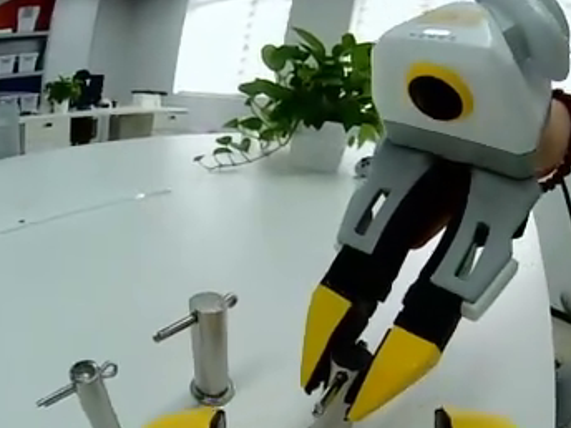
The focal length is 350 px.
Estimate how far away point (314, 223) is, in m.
0.50
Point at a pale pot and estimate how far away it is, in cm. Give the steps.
Location: (317, 150)
Edges: (289, 147), (346, 147)
Size in pixels = 346 − 289 = 57 px
Physical size ≈ 13.5 cm
Distance from the camera = focal length × physical size ÷ size in pixels = 350 × 13.5 ÷ 57 = 82.9 cm
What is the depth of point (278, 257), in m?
0.37
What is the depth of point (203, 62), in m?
3.35
